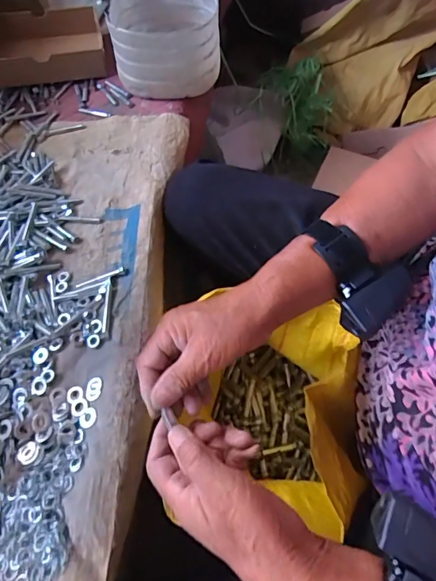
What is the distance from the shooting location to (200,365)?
350 millimetres

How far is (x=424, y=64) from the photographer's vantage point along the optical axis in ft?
3.488

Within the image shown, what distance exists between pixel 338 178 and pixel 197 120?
0.331m

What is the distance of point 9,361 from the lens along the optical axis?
44.1 centimetres

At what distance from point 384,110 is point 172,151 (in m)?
0.746

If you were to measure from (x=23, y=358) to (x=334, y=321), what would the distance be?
12.91 inches

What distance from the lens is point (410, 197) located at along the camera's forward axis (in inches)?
14.18

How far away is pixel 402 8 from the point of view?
2.967ft

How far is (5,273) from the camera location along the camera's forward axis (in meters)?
0.484

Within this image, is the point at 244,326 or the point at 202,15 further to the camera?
the point at 202,15

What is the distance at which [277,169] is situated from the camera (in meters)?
1.041

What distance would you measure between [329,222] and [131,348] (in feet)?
0.759

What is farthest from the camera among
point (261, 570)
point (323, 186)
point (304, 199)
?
point (323, 186)

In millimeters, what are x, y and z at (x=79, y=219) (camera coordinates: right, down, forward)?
(-172, -93, 521)

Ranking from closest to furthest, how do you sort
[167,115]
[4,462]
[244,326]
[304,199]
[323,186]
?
[244,326], [4,462], [304,199], [167,115], [323,186]

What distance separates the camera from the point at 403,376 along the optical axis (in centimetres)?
36.9

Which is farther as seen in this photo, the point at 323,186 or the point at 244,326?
the point at 323,186

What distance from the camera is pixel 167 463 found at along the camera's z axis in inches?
14.23

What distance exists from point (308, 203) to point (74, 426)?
332mm

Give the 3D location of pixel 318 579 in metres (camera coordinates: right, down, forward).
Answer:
(0.063, 0.173, 0.309)

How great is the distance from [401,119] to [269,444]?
33.52 inches

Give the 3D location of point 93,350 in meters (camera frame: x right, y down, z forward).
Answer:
(-0.126, 0.054, 0.453)
